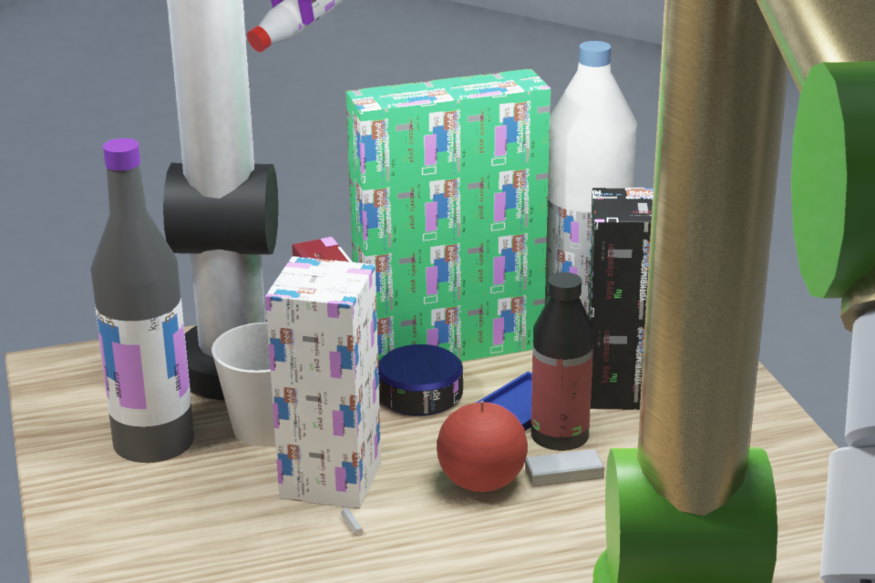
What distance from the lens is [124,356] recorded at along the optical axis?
142.7 centimetres

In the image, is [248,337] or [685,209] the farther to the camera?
[248,337]

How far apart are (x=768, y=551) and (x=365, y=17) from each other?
152.07 inches

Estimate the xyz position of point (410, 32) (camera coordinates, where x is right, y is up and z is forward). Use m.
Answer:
(-0.080, 0.769, 4.771)

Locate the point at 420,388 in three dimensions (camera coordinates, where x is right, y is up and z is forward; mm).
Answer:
(-16, -92, 1528)

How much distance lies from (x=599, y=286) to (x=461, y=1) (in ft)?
11.898

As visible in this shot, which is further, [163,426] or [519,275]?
[519,275]

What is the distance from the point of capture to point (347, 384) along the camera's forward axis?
4.443 feet

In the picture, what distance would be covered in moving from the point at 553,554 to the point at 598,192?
354 millimetres

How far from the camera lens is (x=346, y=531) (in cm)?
138.6

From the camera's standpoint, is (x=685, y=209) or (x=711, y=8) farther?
(x=685, y=209)

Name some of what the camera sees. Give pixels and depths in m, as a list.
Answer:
- bottle (285, 23): 1.981 m
- can (420, 380): 1.537 m

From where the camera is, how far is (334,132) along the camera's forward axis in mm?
4104

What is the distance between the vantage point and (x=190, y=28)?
1.413 meters

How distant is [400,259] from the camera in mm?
1557

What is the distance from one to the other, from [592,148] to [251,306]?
0.364m

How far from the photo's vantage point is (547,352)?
144.7 centimetres

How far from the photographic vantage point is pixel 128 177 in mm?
1370
